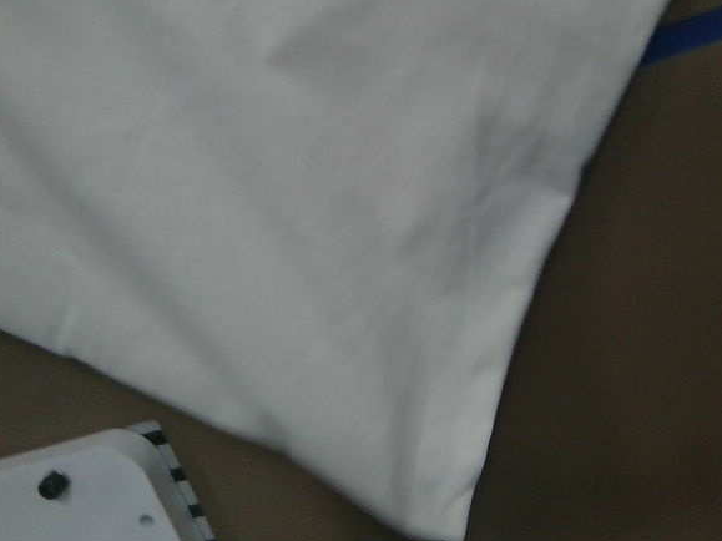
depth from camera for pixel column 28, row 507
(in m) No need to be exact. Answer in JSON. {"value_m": 0.22}
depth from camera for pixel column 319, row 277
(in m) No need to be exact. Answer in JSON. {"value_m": 0.20}
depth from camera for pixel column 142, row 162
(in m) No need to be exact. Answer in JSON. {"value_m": 0.20}
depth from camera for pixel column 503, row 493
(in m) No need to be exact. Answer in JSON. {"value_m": 0.22}
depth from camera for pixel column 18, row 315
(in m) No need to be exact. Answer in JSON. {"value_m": 0.22}
